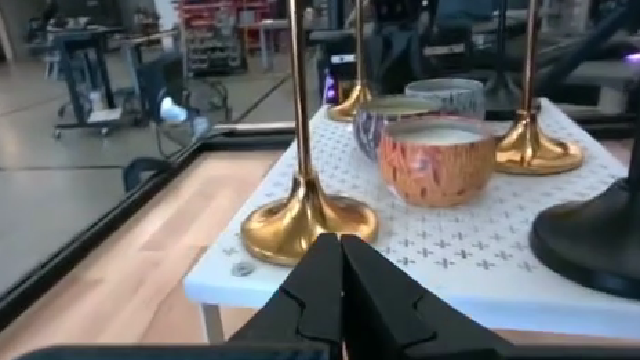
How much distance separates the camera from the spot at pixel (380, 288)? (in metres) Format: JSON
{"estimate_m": 0.077}

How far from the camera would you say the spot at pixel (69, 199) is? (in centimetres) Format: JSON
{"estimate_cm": 252.1}

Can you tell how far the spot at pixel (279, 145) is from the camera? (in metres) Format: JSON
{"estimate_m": 0.625}

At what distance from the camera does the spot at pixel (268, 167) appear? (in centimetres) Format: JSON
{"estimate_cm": 56.4}

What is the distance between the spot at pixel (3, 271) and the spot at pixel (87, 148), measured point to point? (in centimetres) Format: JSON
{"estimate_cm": 143.4}

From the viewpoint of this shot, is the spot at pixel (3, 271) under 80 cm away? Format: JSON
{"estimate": false}

